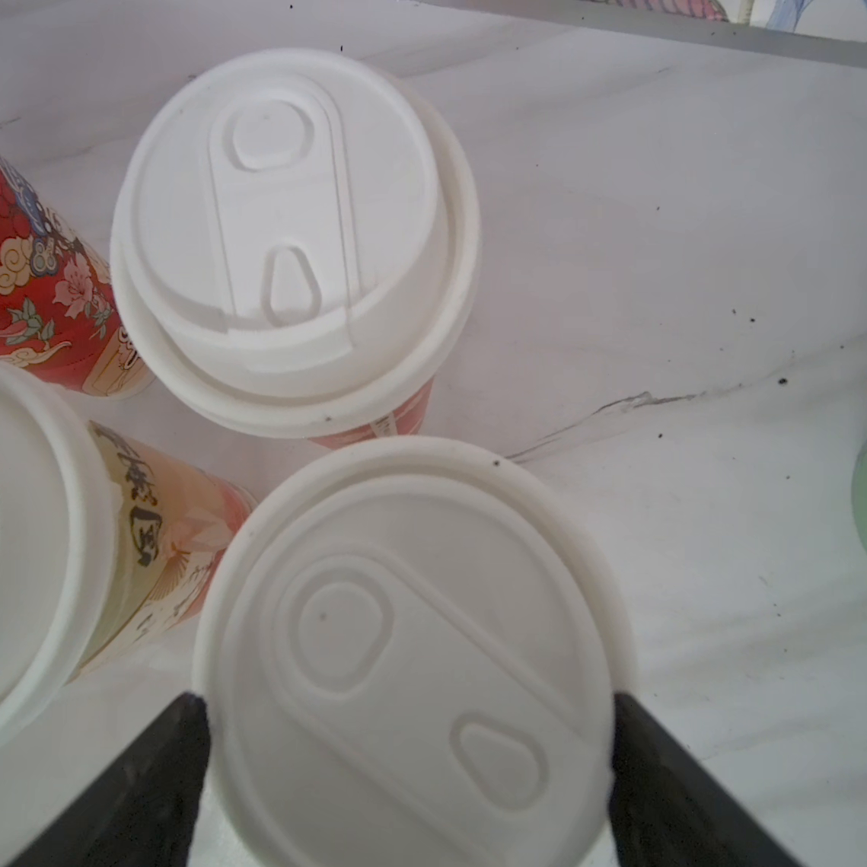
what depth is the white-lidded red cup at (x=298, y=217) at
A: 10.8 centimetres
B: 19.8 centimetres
A
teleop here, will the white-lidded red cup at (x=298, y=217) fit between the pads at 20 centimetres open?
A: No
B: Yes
B
